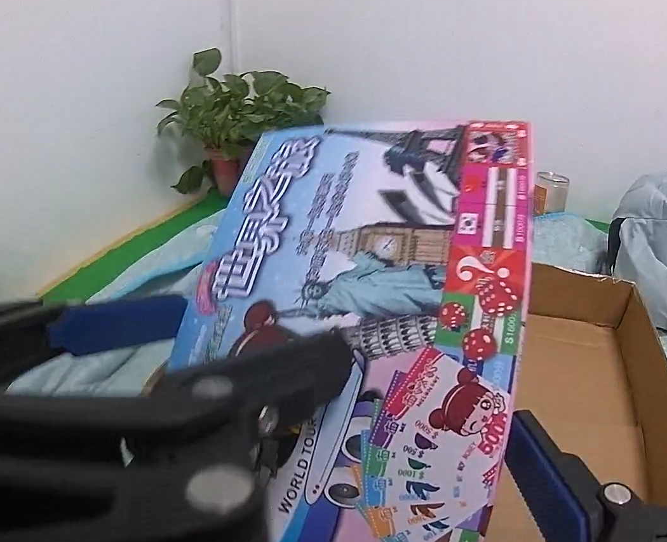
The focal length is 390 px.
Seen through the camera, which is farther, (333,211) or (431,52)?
(431,52)

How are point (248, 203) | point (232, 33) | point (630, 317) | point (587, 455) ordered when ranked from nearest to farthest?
point (248, 203) → point (587, 455) → point (630, 317) → point (232, 33)

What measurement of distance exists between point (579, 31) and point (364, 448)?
1.02 metres

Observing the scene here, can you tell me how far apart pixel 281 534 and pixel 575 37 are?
1.04m

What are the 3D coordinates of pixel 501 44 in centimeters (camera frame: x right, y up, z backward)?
(38.7, 55.1, -75.7)

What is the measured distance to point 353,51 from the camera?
2.945 ft

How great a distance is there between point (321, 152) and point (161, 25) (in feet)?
3.00

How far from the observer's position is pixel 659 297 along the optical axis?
402mm

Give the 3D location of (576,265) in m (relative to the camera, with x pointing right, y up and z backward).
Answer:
(0.423, 0.015, -0.590)

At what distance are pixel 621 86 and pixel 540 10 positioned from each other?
10.50 inches

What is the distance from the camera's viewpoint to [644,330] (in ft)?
1.05

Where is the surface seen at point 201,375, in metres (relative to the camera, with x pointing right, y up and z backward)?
(-0.025, -0.019, -0.068)

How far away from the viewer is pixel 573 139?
2.586 ft

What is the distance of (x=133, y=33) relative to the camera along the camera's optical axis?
69.2 cm

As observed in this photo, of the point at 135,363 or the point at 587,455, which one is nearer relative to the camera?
the point at 587,455

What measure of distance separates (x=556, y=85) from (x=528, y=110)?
3.90 inches

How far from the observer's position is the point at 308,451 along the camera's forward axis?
0.346 feet

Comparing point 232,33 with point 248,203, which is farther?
point 232,33

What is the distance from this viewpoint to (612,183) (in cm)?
78.6

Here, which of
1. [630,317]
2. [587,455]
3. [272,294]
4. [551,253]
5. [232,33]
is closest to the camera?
[272,294]

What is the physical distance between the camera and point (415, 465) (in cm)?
9.4

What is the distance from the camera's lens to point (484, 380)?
9.7cm

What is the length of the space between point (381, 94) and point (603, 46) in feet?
1.94
